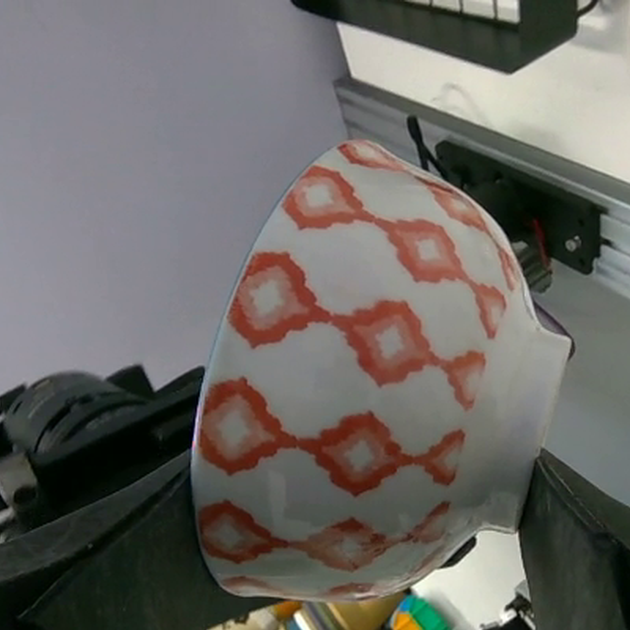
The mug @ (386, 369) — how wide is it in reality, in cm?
About 6.5 cm.

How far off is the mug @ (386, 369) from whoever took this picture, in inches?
About 4.1 in.

